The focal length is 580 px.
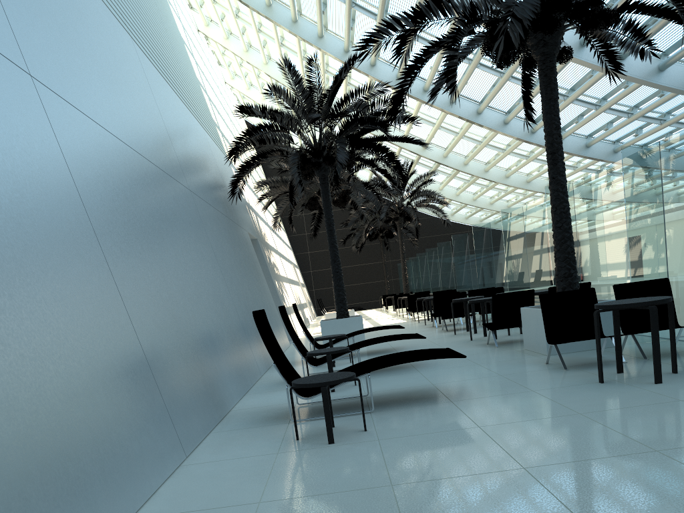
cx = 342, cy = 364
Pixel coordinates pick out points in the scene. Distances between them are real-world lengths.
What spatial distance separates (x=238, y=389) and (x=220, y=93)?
68.1 ft

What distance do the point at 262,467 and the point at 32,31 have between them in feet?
13.7

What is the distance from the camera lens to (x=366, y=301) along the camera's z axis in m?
38.6

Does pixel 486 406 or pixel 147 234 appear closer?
pixel 486 406

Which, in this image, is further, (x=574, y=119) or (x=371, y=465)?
(x=574, y=119)

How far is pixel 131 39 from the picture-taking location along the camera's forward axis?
9.23 meters

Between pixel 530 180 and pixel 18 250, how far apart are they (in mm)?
25015

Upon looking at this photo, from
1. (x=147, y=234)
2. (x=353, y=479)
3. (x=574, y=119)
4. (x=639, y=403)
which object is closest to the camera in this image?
(x=353, y=479)

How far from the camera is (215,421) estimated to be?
6.19 m

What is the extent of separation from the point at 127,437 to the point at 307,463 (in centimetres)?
128

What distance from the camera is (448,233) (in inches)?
1504

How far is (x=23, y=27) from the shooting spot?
4779mm

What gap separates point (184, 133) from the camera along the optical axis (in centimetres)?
1103

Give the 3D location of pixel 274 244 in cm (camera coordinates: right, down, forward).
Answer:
(-277, -494, 2381)

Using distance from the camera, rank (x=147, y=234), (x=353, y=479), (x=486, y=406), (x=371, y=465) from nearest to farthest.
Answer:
1. (x=353, y=479)
2. (x=371, y=465)
3. (x=486, y=406)
4. (x=147, y=234)

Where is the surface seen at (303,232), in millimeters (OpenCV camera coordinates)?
(-2511, -8636, 38077)

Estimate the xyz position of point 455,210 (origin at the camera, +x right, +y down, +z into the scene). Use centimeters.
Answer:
(704, -959, 3622)

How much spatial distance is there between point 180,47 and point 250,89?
52.5 feet

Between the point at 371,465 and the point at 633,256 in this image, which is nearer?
the point at 371,465

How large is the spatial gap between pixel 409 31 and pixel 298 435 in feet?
23.1

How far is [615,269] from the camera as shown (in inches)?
368

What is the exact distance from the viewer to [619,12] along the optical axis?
8.01m

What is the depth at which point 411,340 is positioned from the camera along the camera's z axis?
1280 cm
